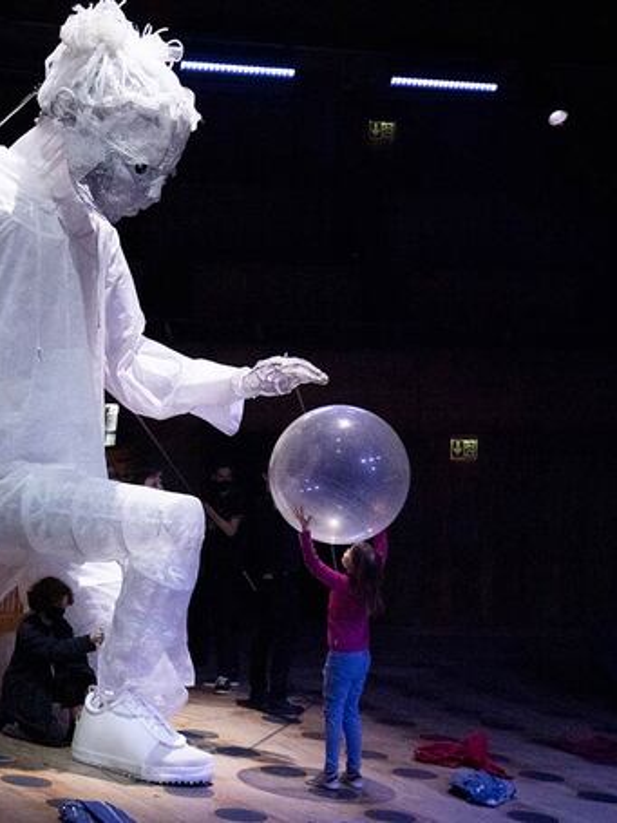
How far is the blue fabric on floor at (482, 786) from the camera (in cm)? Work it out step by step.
Edge pixels: (449, 780), (515, 796)
Real span ≈ 26.4 cm
Span in the image = √((515 − 449)² + (796 − 780)²) = 68 px
Focal length ≈ 1340 px
Depth = focal length × real span / span in the image = 1340 × 26.4 / 68 = 520.2 cm
